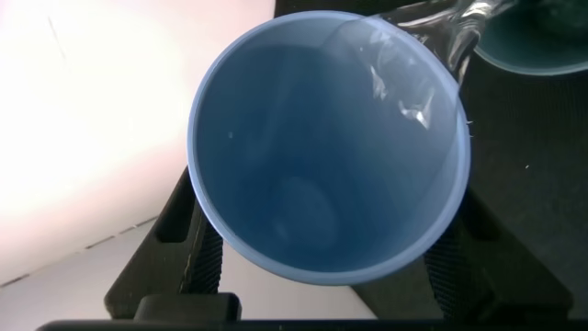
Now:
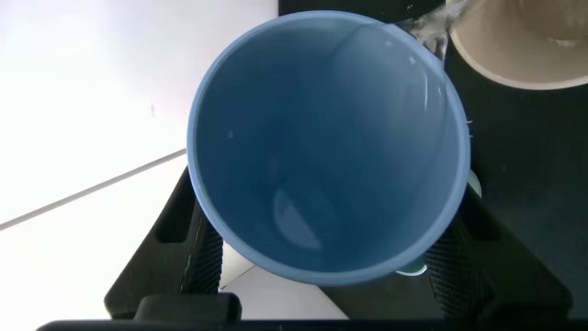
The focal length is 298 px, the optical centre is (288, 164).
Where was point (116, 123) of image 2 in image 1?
out of view
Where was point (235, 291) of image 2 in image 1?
hidden
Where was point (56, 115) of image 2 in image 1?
out of view
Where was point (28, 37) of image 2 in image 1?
out of view
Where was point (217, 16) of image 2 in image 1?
out of view
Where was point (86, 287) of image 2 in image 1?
out of view
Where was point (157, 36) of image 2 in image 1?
out of view
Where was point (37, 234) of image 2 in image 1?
out of view
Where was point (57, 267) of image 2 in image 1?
out of view
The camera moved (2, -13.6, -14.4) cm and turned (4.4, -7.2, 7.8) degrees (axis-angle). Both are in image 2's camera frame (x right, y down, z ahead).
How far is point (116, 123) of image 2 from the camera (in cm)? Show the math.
Same point in image 1: out of view, so can't triangulate
Depth by eye ≈ 36.6 cm
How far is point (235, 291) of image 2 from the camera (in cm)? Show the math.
Same point in image 1: hidden, so can't triangulate
Depth by eye ≈ 66.9 cm
